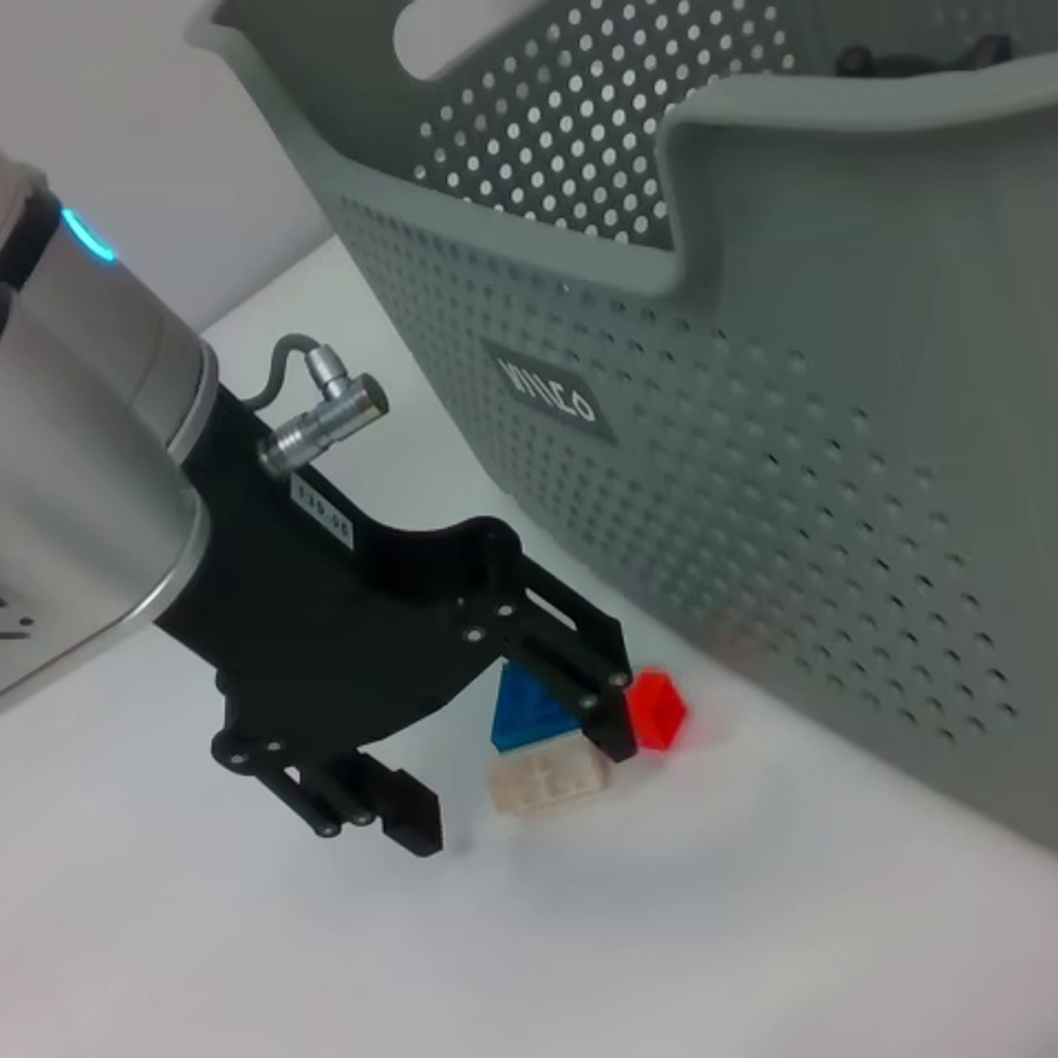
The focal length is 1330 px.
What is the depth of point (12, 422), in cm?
19.4
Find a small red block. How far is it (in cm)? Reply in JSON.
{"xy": [655, 704], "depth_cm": 36.4}
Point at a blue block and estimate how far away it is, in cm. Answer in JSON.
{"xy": [532, 717], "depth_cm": 38.8}
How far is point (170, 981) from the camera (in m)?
0.395
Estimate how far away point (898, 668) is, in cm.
27.7
